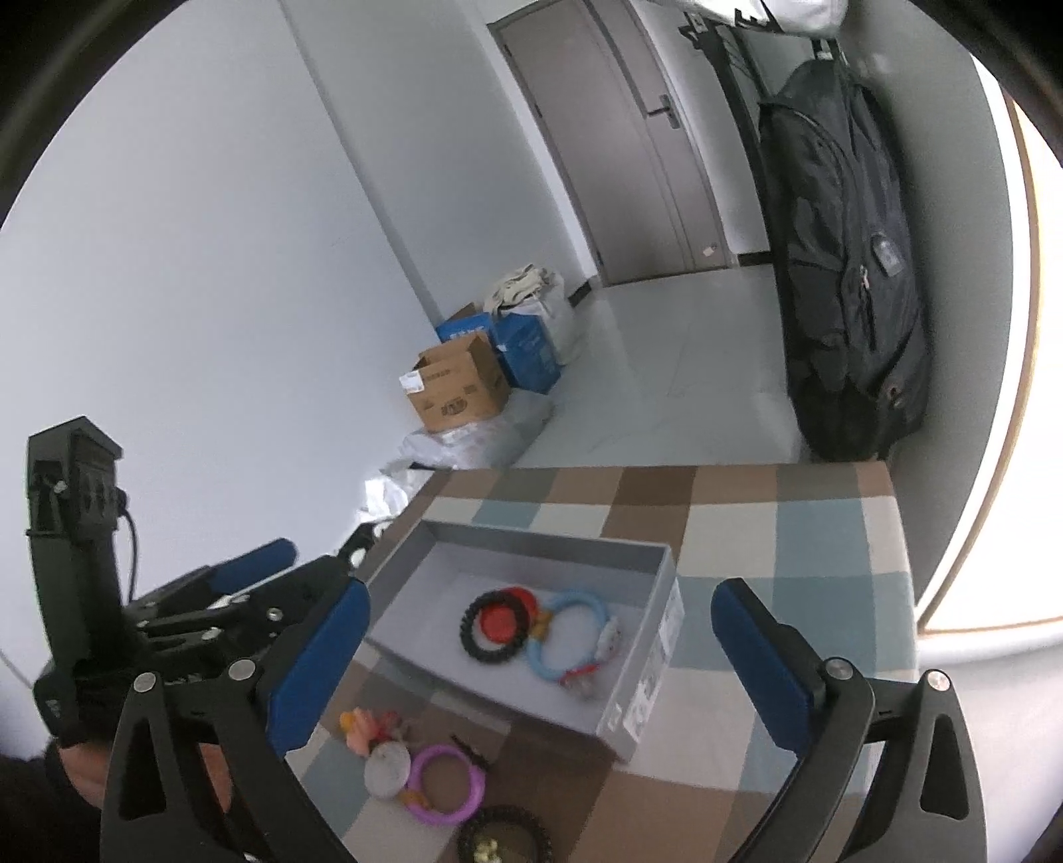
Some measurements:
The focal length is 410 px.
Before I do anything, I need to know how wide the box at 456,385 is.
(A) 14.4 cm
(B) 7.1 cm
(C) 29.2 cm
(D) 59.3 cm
(C)
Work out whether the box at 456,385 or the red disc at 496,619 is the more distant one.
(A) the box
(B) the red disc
(A)
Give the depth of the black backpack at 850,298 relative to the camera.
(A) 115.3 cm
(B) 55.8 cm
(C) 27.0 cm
(C)
